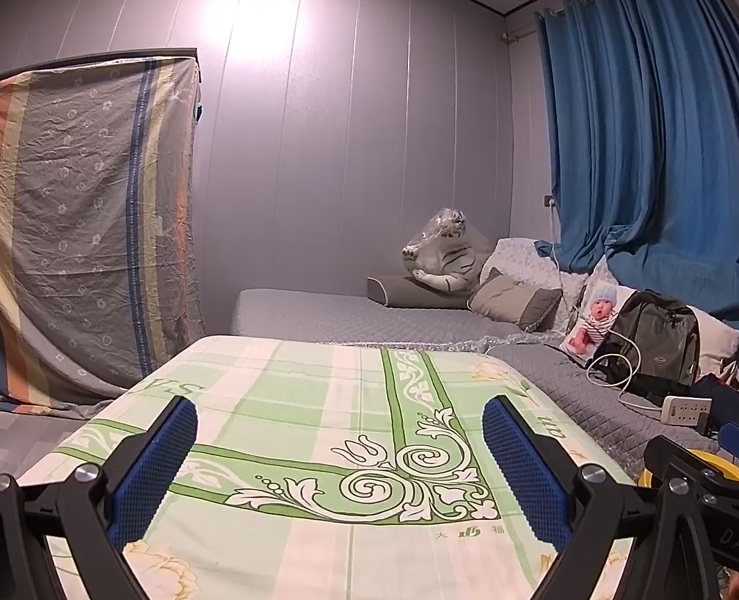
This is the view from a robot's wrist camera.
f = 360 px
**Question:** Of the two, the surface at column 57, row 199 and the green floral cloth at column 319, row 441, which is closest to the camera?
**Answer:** the green floral cloth at column 319, row 441

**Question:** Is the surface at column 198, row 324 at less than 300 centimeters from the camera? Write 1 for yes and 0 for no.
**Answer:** 1

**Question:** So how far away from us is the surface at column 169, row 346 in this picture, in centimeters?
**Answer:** approximately 136.3 centimeters

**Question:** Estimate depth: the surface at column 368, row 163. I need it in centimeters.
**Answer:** approximately 210.4 centimeters

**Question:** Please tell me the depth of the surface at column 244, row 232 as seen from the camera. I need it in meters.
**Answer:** approximately 1.918 meters

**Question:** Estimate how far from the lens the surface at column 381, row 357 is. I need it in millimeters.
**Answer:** approximately 738 millimeters

